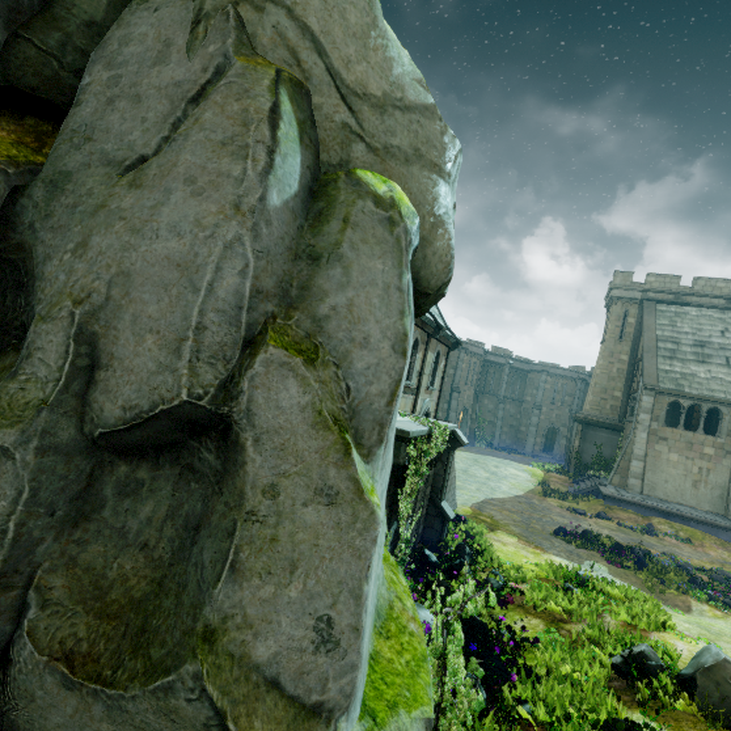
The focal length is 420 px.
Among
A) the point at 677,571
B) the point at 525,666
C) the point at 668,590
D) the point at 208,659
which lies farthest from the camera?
the point at 677,571

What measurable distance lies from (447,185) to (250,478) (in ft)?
14.2

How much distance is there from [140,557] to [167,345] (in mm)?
1642

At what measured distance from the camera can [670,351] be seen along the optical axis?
93.3 ft

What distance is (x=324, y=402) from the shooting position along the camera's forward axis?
3.17 metres

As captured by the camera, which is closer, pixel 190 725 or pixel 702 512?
pixel 190 725

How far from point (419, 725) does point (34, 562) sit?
3221 millimetres

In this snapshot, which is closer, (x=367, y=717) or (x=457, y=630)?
(x=367, y=717)

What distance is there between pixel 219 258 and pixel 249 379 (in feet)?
2.98

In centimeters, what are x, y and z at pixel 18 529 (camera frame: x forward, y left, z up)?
(286, 237, -112)

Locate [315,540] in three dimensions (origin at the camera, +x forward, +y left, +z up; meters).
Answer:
(2.95, 0.36, -1.22)

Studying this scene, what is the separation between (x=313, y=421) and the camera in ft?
10.2

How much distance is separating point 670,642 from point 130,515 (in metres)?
9.67

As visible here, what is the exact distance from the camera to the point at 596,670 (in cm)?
670

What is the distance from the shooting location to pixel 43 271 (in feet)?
11.3

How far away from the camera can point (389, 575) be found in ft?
15.8

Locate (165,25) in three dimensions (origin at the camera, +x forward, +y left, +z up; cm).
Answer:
(387, 188, 319)

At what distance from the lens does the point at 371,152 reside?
14.5ft

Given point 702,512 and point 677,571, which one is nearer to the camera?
point 677,571

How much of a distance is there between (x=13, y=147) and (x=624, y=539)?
23.4m

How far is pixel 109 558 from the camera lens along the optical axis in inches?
125

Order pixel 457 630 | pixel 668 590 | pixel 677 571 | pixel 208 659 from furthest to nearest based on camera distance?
pixel 677 571 → pixel 668 590 → pixel 457 630 → pixel 208 659

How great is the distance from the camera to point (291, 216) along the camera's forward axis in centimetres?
353
